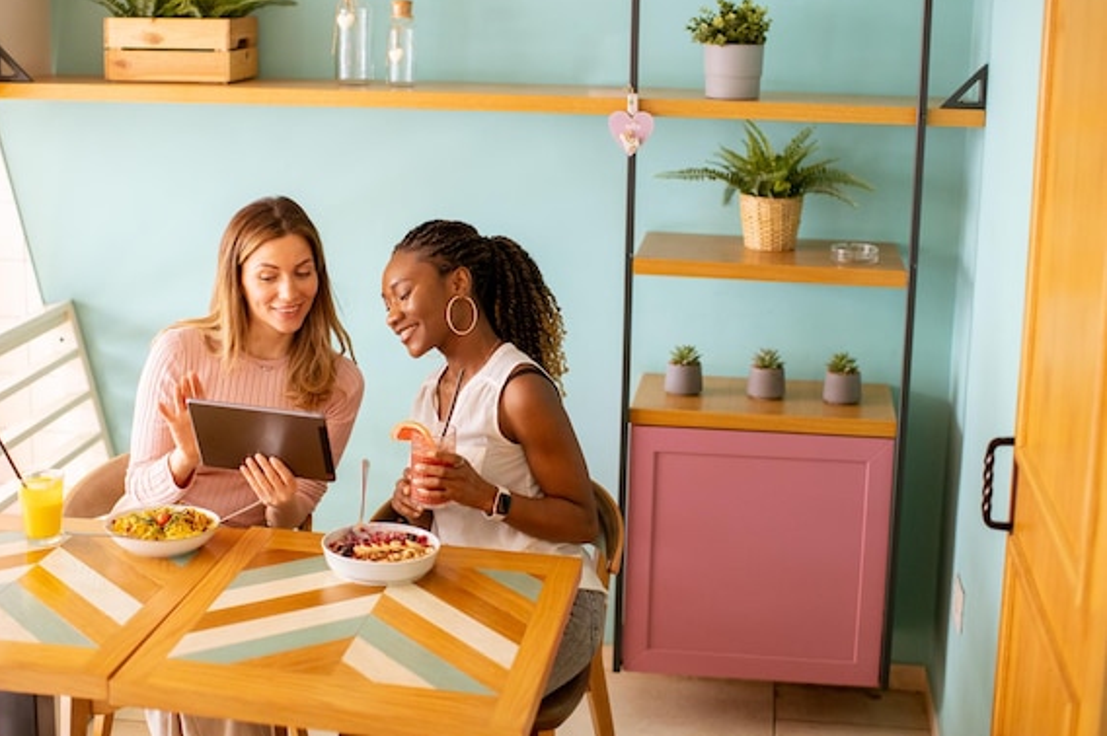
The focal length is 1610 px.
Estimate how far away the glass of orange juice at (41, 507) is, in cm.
261.1
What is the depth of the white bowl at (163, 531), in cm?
255.3
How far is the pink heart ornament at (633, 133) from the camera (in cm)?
335.7
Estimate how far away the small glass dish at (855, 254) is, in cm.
342.2
